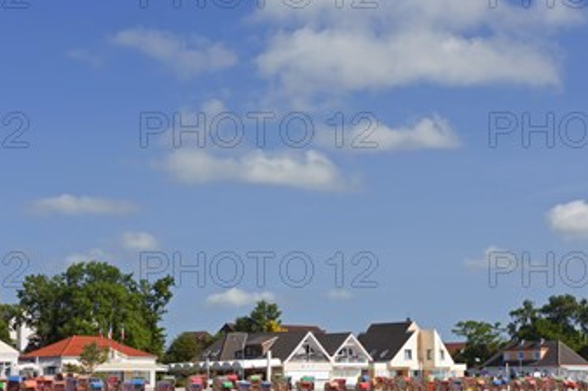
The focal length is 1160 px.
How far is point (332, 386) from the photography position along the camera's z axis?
3004 inches

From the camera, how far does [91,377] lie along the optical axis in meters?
78.3

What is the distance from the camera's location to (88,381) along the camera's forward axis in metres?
69.4

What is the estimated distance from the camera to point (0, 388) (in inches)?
2451

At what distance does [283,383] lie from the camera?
7734 centimetres

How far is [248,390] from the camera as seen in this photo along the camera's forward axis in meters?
72.5

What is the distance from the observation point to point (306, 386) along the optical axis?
7481 cm
